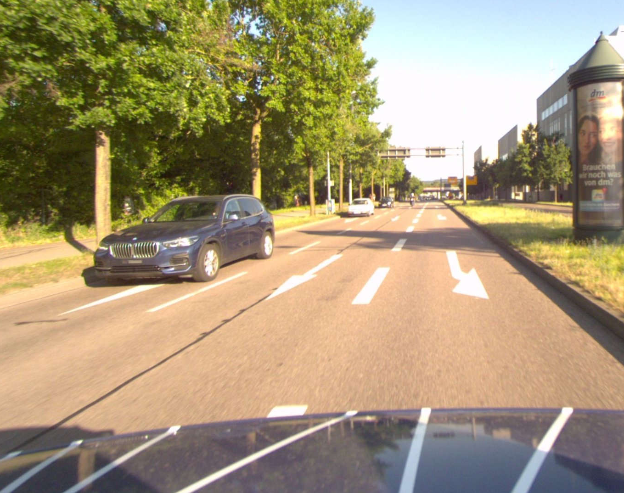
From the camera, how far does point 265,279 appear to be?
9630mm

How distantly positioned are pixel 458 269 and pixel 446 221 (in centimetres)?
1550

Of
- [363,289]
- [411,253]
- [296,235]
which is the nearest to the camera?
[363,289]

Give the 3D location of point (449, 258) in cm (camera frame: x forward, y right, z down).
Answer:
(1035, 359, 34)

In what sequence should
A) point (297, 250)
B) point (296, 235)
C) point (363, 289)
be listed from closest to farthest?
1. point (363, 289)
2. point (297, 250)
3. point (296, 235)

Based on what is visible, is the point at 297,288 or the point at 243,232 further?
the point at 243,232

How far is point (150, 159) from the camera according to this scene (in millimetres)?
21511

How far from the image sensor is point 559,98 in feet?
221

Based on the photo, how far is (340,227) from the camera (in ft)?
77.1

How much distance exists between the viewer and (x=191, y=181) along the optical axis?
2932cm

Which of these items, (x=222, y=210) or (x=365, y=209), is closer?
(x=222, y=210)

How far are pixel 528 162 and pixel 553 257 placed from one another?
73346 millimetres

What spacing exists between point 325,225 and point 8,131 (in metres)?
14.5

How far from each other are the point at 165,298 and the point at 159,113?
5.72 metres

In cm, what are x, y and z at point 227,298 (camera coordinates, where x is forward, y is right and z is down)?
(817, -130, 87)

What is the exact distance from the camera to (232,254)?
10119mm

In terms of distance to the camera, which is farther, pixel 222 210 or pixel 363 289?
pixel 222 210

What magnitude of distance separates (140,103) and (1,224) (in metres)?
9.23

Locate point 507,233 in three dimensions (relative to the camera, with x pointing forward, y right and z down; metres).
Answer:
(12.49, 6.33, -0.34)

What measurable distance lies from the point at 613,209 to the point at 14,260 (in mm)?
16143

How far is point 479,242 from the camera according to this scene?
13012 mm

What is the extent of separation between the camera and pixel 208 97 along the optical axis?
14669mm

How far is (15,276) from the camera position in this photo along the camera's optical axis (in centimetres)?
1186
